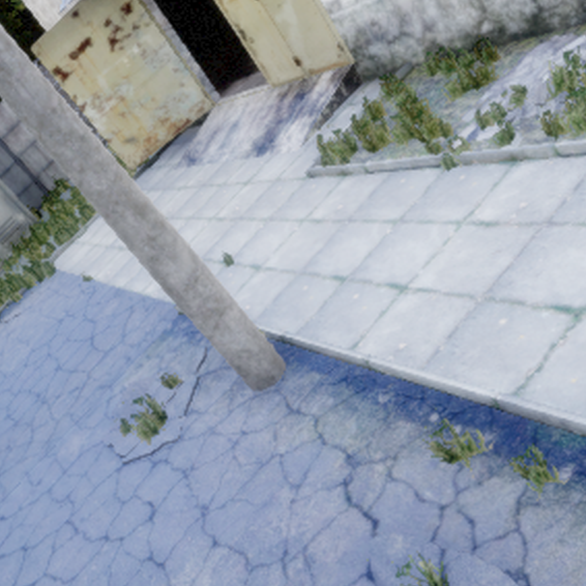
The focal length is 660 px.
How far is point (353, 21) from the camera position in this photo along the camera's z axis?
12336mm

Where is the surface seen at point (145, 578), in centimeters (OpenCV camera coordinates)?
(-144, 281, 607)

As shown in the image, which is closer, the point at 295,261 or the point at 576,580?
the point at 576,580

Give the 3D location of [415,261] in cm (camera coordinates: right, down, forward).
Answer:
(128, -29, 770)

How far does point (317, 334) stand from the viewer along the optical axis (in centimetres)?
768

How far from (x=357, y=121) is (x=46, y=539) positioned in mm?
7840

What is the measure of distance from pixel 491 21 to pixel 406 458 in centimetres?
745

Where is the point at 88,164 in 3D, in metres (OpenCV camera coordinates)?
(-1.90, -1.15, 6.03)

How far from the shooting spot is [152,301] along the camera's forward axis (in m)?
11.4

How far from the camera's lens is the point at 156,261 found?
6.54 m

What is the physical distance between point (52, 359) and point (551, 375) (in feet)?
31.0

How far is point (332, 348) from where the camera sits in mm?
7041

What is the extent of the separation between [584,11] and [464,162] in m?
2.70

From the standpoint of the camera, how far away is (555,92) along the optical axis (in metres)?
8.41

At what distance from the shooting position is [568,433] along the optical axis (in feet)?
16.2

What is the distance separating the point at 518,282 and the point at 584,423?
1.97m

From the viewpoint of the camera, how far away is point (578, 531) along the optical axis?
4.33 m

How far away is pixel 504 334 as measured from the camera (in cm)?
606

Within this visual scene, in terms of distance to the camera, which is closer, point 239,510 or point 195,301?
point 239,510

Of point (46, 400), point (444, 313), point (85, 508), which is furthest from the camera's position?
point (46, 400)

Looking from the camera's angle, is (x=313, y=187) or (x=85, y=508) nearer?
(x=85, y=508)

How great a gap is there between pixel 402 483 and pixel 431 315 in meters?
1.99

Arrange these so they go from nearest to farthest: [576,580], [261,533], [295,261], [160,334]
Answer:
1. [576,580]
2. [261,533]
3. [295,261]
4. [160,334]
